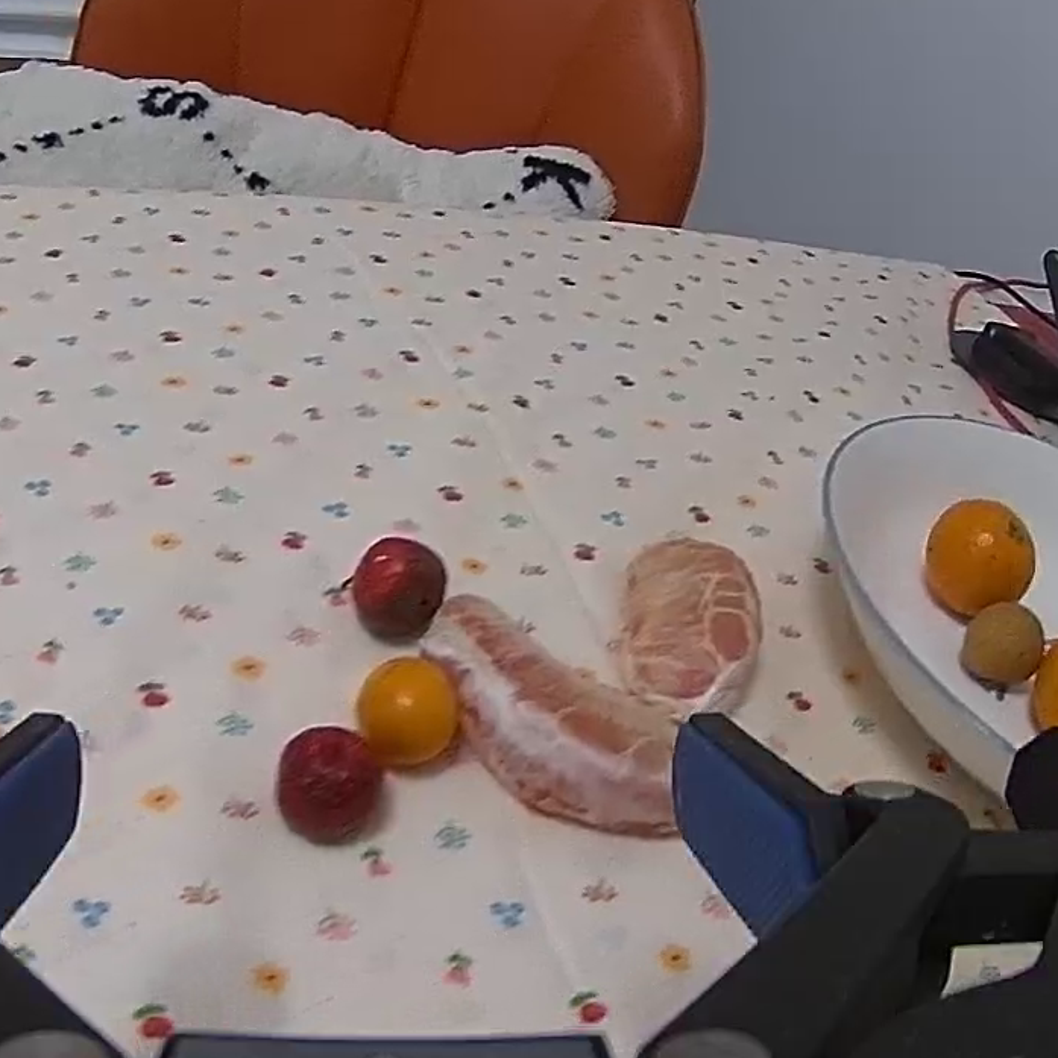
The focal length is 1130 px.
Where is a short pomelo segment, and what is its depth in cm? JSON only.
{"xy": [689, 623], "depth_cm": 30.1}
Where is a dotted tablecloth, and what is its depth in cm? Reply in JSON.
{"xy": [88, 392], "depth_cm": 37.2}
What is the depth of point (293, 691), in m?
0.279
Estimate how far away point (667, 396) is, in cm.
44.5
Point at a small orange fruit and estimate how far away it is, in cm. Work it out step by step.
Pixel: (409, 711)
Opposite edges: (391, 659), (427, 767)
Apparent size = sqrt((427 - 391)**2 + (767 - 659)**2) = 114 px
Actual size ~ 2.7 cm
Distance = focal length * actual size / apparent size = 1130 * 2.7 / 114 = 26.8 cm
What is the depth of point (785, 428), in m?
0.443
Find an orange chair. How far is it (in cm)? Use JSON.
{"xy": [393, 28], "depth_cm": 85.5}
